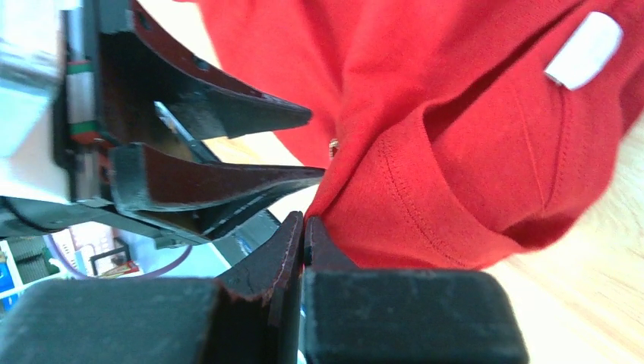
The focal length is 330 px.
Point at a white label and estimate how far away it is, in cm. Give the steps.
Position in the image: (578, 64)
Opposite edges: (569, 38), (604, 66)
Apparent span = sqrt((604 - 569)^2 + (66 - 38)^2) = 45 px
True span ≈ 1.9 cm
Distance = focal length * true span / apparent span = 330 * 1.9 / 45 = 13.9 cm
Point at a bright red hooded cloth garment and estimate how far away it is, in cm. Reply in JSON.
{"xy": [470, 167], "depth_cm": 14.6}
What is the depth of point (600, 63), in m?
0.140
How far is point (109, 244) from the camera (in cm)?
74.2
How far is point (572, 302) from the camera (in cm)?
18.4
